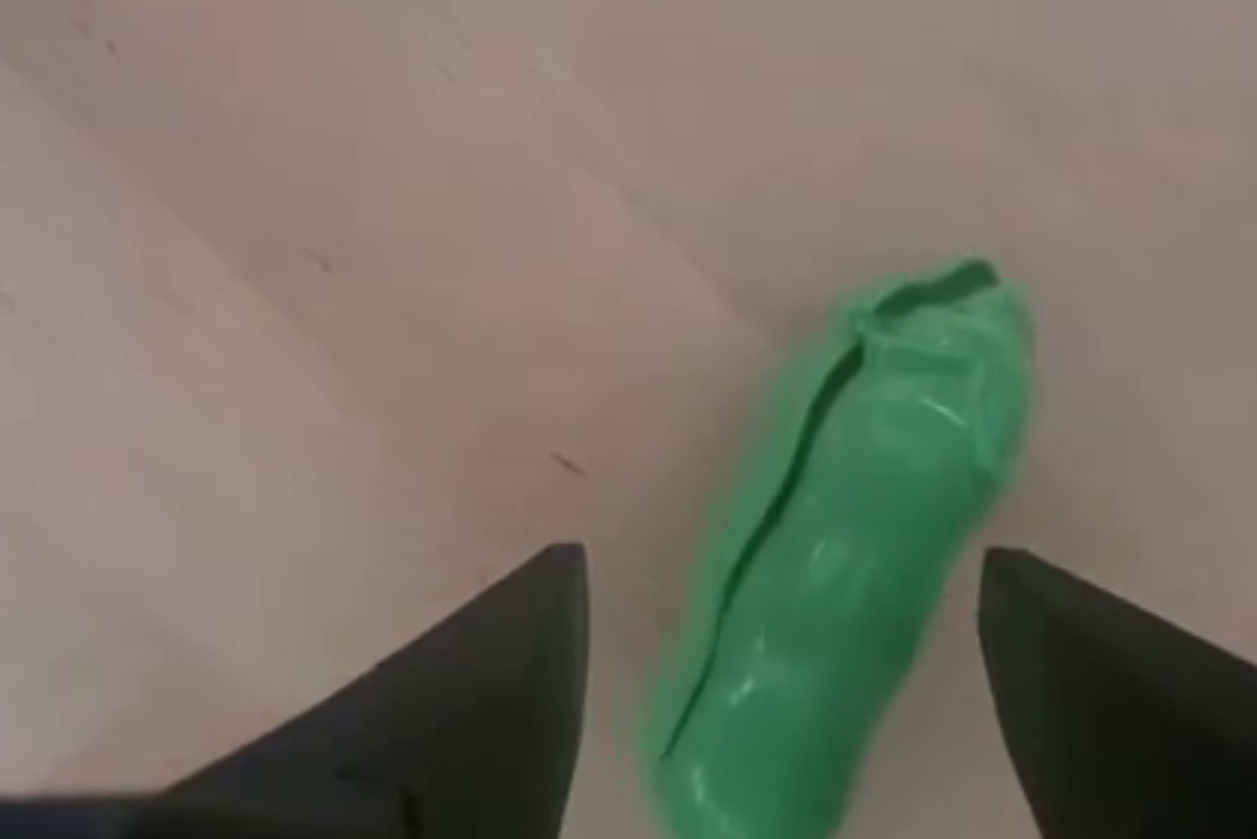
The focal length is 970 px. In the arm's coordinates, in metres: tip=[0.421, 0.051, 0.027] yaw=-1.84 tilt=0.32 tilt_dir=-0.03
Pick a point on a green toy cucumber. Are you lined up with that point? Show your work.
Green toy cucumber: at (840, 583)
Where the gripper would land: (806, 571)
Offset right in the picture ≈ 0.004 m
Offset up in the picture ≈ -0.002 m
Picture right, in the arm's axes = (cos(yaw), sin(yaw)) = (cos(-1.84), sin(-1.84)) = (-0.266, -0.964)
Picture up, in the arm's axes = (-sin(yaw), cos(yaw)) = (0.964, -0.266)
Move = offset right × picture right + offset up × picture up = 0.004 × (-0.266, -0.964) + (-0.002) × (0.964, -0.266) = (-0.003, -0.003) m
New position = tip + move = (0.421, 0.051) + (-0.003, -0.003) = (0.418, 0.048) m
Distance to move = √((-0.003)² + (-0.003)²) = 0.004 m
Lined up (within 0.02 m)? 0.004 < 0.02, so yes
